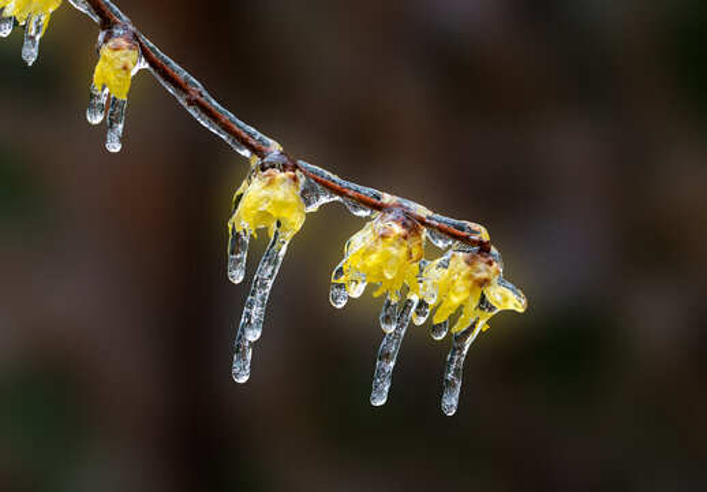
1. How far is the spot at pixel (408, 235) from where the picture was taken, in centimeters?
19.5 cm
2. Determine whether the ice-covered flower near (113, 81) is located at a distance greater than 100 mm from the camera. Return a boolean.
true
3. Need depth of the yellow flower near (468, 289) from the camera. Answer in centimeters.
20.2 cm
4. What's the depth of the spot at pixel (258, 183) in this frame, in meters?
0.197 m
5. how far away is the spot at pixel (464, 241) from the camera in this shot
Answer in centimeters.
20.0 cm
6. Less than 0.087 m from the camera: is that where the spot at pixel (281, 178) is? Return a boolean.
false
